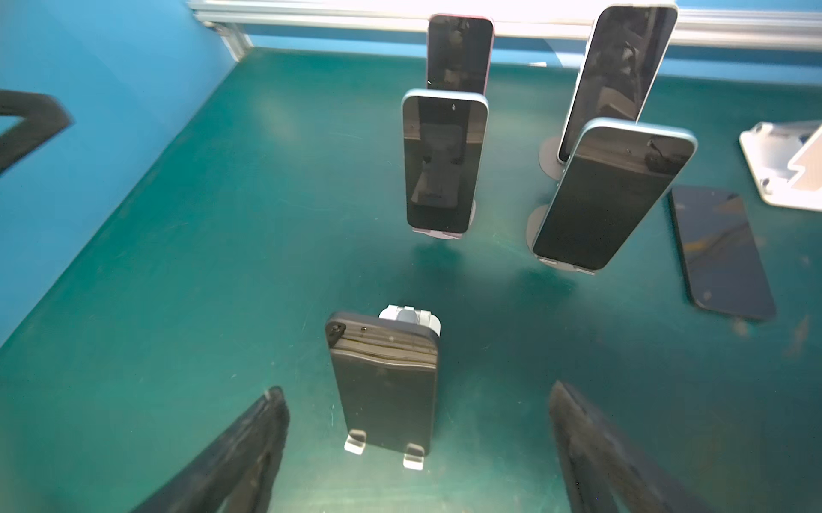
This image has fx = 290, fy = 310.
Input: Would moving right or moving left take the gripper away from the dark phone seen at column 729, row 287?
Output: Left
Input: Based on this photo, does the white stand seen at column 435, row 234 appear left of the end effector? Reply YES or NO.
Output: NO
